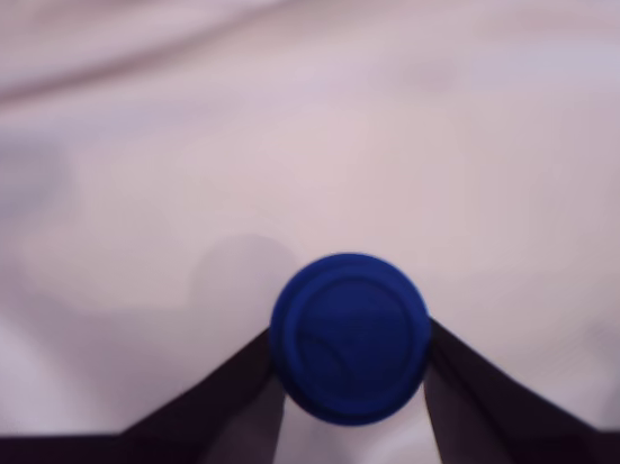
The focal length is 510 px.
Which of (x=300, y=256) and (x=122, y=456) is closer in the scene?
(x=122, y=456)

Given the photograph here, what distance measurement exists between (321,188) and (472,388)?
110mm

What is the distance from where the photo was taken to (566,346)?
7.70 inches

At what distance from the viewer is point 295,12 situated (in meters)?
0.20

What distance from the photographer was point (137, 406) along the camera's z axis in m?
0.17

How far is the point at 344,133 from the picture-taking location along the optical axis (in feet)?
0.64

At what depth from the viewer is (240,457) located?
0.09 metres

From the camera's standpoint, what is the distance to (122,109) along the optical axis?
0.18 m

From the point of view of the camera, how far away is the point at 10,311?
0.17 metres

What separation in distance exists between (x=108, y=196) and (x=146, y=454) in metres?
0.13

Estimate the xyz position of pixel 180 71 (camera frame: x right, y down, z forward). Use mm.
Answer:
(-47, -58, 185)

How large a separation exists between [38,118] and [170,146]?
4.3cm

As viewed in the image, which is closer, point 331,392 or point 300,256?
point 331,392

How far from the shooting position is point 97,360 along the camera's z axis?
167mm

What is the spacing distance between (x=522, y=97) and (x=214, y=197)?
134mm

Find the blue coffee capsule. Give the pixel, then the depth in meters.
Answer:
(349, 336), 0.105 meters

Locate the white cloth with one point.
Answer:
(329, 117)

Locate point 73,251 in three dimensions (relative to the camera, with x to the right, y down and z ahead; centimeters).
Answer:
(-7.7, 0.6, 17.1)
